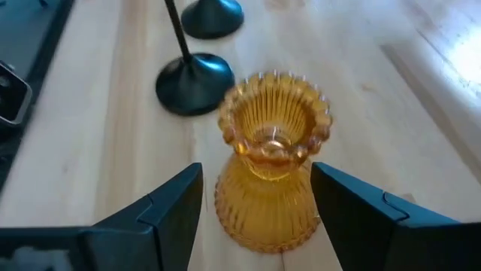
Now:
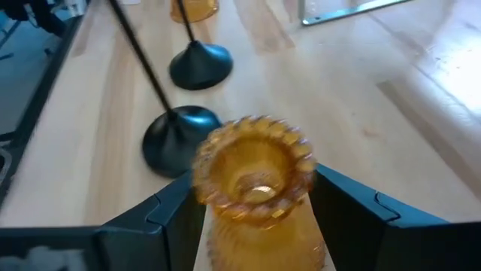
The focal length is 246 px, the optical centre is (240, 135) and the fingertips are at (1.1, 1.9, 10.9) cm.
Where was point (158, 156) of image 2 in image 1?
[171, 95]
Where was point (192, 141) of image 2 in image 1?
[203, 83]
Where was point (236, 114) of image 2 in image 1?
[246, 63]
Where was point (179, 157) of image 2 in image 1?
[191, 97]
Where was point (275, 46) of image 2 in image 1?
[285, 3]
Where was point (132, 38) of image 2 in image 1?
out of view
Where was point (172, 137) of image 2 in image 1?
[185, 79]
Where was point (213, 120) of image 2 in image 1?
[225, 67]
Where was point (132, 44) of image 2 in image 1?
out of view
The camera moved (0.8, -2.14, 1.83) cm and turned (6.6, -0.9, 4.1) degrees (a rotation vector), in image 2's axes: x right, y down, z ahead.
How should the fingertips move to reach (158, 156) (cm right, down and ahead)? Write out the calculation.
In image 1: (171, 95)
Lens distortion: small
With the camera's turn undone = (171, 95) rotated by (-6.6, 0.9, -4.1) degrees = (174, 129)
Shift in y = 129 - 156 = -27 px
Pixels from centre = 129 - 135 = -6 px
Depth = (focal length · move down - pixels from centre · move ahead) / shift = (246 · (-2.14) - (-6) · 1.83) / (-27) = (-526.44 - (-10.98)) / (-27) = -515.46 / (-27) = 19.1 cm
Right of the camera = (x - centre x) · depth / focal length = (158 - 240) · 19.1 / 246 = -6.4 cm
Down from the camera = (y - centre y) · depth / focal length = (156 - 135) · 19.1 / 246 = 1.6 cm
Offset = (right, down, depth) - fingertips = (-6.4, 1.6, 19.1) - (1.1, 1.9, 10.9) = (-7.5, -0.3, 8.2) cm
Would closing now pinch that exact spot? no
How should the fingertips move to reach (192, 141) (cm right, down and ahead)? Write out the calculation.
In image 1: (203, 83)
Lens distortion: small
With the camera's turn undone = (203, 83) rotated by (-6.6, 0.9, -4.1) degrees = (205, 115)
Shift in y = 115 - 141 = -26 px
Pixels from centre = 115 - 135 = -20 px
Depth = (focal length · move down - pixels from centre · move ahead) / shift = (246 · (-2.14) - (-20) · 1.83) / (-26) = (-526.44 - (-36.6)) / (-26) = -489.84 / (-26) = 18.8 cm
Right of the camera = (x - centre x) · depth / focal length = (192 - 240) · 18.8 / 246 = -3.7 cm
Down from the camera = (y - centre y) · depth / focal length = (141 - 135) · 18.8 / 246 = 0.5 cm
Offset = (right, down, depth) - fingertips = (-3.7, 0.5, 18.8) - (1.1, 1.9, 10.9) = (-4.8, -1.4, 7.9) cm
Would closing now pinch that exact spot? no
